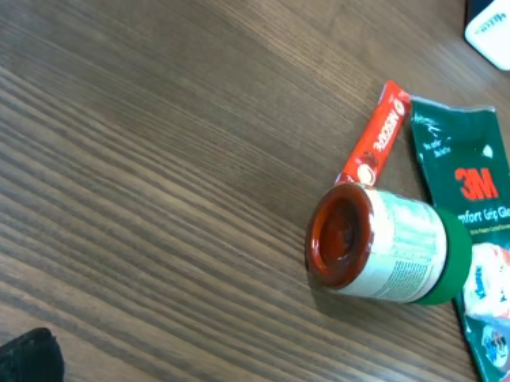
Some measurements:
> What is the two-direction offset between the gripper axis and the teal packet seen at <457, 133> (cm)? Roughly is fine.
right 15 cm and down 5 cm
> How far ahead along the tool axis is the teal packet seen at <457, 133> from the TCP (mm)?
around 313 mm
